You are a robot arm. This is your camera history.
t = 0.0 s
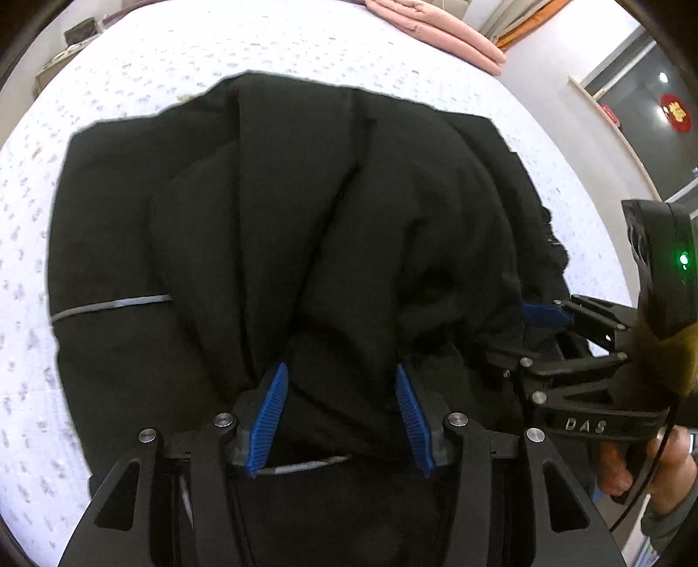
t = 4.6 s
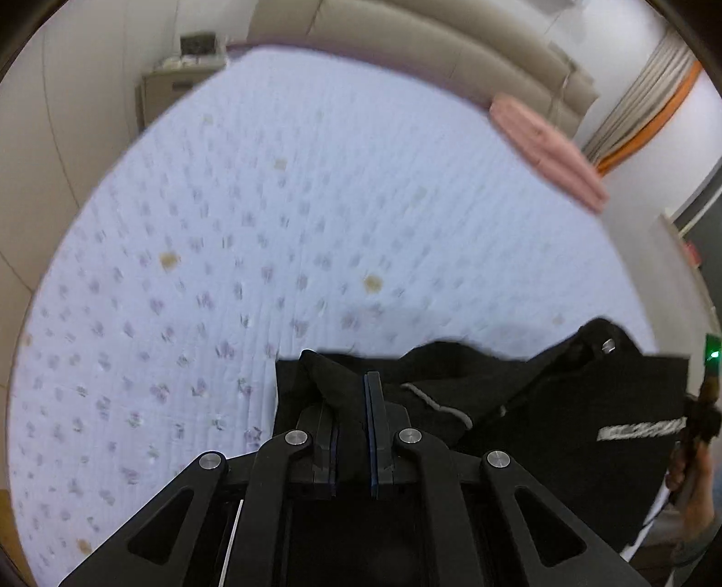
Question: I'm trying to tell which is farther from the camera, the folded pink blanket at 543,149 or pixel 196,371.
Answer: the folded pink blanket at 543,149

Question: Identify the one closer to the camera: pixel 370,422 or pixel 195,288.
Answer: pixel 370,422

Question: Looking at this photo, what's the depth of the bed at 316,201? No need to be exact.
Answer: roughly 14 inches

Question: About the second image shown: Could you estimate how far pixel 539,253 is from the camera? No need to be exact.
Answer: roughly 21 inches

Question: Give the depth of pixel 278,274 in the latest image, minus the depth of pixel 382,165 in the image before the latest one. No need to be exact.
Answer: 6 inches

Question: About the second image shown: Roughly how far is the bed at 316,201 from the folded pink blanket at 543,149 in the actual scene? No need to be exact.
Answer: roughly 42 inches

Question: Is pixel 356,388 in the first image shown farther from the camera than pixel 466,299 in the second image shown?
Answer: no

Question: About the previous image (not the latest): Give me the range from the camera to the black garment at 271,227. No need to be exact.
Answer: roughly 4 inches

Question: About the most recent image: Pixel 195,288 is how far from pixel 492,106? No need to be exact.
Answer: roughly 61 inches

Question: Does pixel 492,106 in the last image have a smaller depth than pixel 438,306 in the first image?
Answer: no

